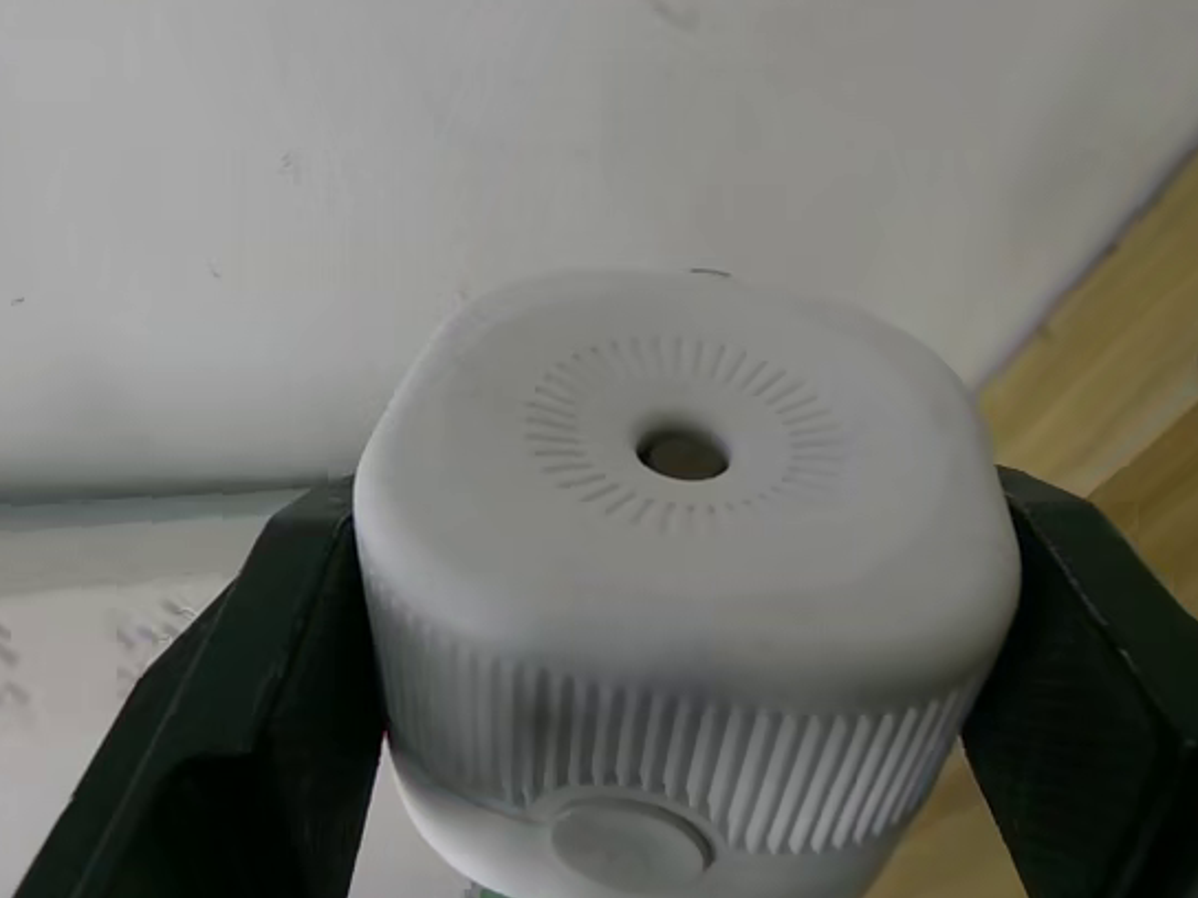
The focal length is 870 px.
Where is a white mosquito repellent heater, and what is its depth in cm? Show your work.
Pixel: (690, 560)
Endpoints: (368, 598), (1016, 598)
Size in the image = 1016 - 368 = 648 px
Physical size: about 5.2 cm
Distance from the camera = focal length * physical size / size in the image = 870 * 5.2 / 648 = 7.0 cm
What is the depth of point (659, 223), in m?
0.214
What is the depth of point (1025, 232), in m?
0.261
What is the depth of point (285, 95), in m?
0.163
